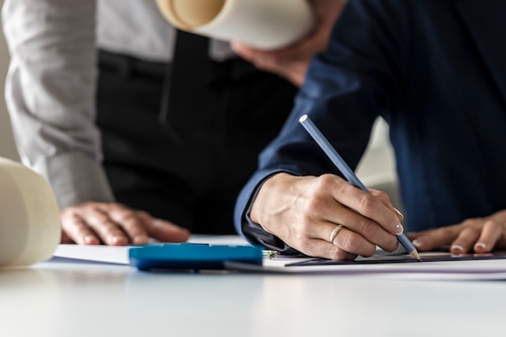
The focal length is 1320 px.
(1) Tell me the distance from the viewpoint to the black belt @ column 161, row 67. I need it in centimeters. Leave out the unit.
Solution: 221.0
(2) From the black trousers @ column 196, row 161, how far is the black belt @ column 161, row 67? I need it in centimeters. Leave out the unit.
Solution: 16.8
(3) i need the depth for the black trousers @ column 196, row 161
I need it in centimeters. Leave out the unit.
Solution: 218.5
